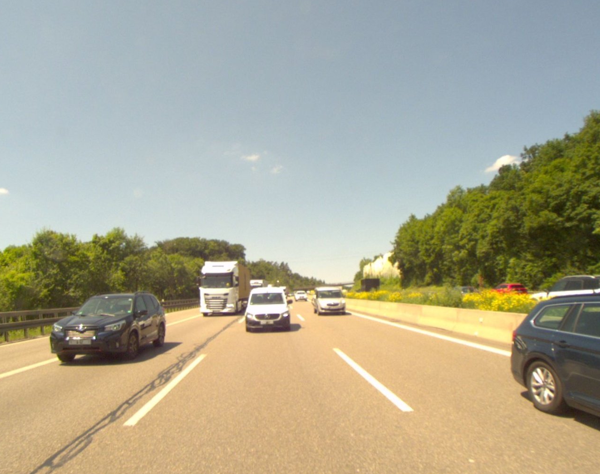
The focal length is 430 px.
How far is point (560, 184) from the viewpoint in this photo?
41736mm

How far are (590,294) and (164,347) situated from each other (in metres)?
13.9

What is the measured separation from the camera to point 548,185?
43.2m

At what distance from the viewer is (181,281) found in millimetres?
75971

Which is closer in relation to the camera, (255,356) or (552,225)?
(255,356)

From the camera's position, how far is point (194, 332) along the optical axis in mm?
18030

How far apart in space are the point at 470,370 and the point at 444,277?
6943 cm

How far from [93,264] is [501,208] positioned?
44515mm

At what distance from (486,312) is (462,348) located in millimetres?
2547

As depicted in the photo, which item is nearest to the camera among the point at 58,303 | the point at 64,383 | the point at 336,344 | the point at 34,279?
the point at 64,383

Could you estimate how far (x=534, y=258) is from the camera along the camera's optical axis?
48.6 meters

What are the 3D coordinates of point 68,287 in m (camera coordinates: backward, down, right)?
(-33.11, 4.08, -18.92)

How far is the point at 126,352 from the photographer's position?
948 centimetres

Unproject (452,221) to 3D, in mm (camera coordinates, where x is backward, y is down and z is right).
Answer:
(-67684, -1812, 22692)

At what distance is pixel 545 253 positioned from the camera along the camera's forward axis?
152 ft

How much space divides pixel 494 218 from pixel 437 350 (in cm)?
5185

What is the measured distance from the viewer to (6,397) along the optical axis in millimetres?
6767

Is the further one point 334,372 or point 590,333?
point 334,372

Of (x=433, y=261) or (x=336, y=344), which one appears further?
(x=433, y=261)

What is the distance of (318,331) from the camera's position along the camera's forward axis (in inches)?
674

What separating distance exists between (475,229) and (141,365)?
183 ft

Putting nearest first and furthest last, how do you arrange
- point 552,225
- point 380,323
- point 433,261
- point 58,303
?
point 380,323 → point 58,303 → point 552,225 → point 433,261

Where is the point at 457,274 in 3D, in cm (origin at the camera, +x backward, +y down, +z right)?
(-7048, 642, 2482)
